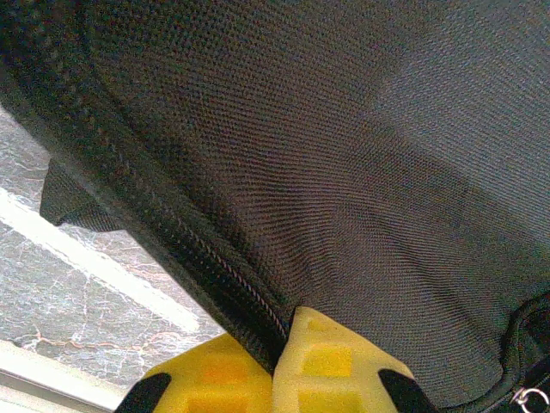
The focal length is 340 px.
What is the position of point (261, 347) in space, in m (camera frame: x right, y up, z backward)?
(-0.002, -0.030, -0.073)

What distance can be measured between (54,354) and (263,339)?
155mm

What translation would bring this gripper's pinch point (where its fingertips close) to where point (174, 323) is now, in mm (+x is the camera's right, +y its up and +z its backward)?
(-58, -34, -105)

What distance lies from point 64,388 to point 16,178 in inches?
4.69

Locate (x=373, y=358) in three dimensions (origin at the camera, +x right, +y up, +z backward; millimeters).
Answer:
(21, -30, -68)

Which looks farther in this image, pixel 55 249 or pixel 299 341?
pixel 55 249

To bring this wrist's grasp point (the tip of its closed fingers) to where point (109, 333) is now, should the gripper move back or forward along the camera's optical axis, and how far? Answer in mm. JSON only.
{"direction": "forward", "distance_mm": 90}

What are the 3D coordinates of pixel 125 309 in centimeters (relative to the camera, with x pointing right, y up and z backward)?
(-7.9, -5.6, -18.3)

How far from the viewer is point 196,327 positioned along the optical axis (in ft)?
0.677

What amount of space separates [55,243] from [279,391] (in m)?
0.143

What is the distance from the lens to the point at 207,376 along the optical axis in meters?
0.065

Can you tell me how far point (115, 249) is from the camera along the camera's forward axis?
17.0cm

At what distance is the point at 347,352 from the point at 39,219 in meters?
0.147

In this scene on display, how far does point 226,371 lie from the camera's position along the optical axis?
71 mm

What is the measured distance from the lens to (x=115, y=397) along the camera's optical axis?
199 mm

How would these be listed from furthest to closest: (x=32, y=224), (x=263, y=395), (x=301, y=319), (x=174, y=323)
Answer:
(x=174, y=323) → (x=32, y=224) → (x=301, y=319) → (x=263, y=395)

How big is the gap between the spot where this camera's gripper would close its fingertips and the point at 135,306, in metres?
0.120

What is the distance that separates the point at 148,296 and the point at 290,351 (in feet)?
0.449

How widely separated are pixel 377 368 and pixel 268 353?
0.073 ft

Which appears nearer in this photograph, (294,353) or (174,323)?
(294,353)

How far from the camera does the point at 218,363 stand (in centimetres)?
7.1

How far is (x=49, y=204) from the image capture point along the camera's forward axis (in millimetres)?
146

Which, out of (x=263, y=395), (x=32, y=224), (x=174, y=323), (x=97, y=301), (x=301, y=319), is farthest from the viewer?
(x=174, y=323)

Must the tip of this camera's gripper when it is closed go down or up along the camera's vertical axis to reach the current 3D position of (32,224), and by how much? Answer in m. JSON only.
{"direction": "up", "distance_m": 0.027}

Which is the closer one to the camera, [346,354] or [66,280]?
[346,354]

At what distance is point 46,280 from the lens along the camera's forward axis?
16.1cm

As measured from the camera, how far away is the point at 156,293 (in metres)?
0.188
